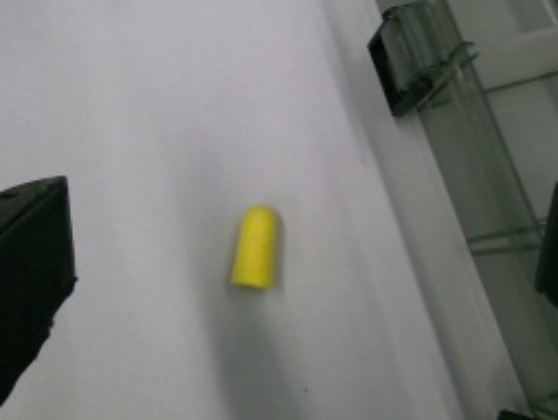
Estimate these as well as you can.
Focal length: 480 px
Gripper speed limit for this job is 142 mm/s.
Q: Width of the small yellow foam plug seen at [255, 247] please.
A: About 12 millimetres across.
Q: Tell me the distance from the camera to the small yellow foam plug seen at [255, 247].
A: It's roughly 141 millimetres from the lens.
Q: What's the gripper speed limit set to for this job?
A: The gripper speed limit is 142 mm/s.
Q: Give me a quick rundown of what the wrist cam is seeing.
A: A small yellow piece with one rounded end lies on a plain white surface, between dark gripper parts at the left and right edges. Along the right side there's a clear, see-through plastic structure with a dark clip-like part near the top.
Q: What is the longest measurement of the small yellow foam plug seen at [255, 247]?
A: 25 millimetres or so.
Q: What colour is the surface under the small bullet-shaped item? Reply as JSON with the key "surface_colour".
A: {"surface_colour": "white"}
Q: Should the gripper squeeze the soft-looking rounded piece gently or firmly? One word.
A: Gently
